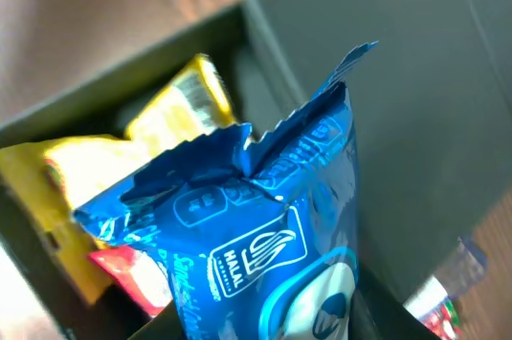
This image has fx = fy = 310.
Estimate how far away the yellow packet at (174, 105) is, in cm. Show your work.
Actual size ≈ 7.0 cm
Endpoints: (126, 127), (222, 85)
Apparent size = √((222 − 126)² + (127 − 85)²) = 105 px
Distance from the camera = focal length × actual size / apparent size = 310 × 7.0 / 105 = 20.7 cm
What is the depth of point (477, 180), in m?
0.215
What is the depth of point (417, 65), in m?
0.200
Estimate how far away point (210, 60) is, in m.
0.234
